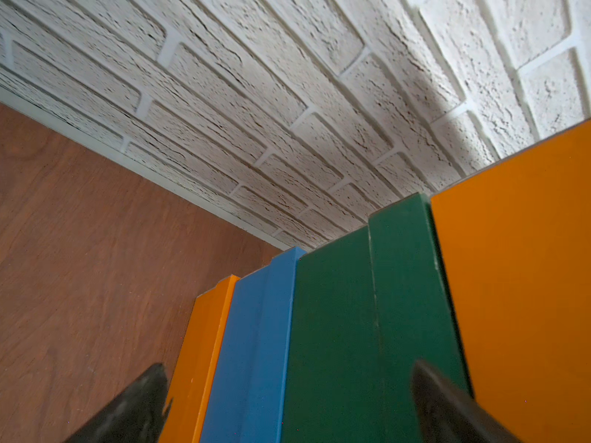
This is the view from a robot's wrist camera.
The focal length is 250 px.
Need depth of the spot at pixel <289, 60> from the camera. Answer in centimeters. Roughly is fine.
29 cm.
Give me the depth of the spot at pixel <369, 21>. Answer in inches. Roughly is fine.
10 in.
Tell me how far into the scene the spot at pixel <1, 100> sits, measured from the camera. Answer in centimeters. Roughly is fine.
33 cm.
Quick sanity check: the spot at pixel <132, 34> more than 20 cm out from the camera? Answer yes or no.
Yes.
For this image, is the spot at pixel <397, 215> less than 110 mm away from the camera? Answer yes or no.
No.
